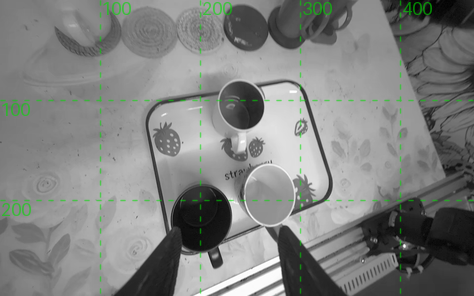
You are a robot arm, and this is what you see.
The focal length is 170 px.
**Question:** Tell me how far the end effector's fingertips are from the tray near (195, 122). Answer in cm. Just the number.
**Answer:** 26.8

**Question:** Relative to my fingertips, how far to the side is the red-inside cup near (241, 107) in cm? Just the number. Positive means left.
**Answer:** -2.5

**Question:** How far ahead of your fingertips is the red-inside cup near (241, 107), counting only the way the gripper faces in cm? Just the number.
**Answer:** 28.6

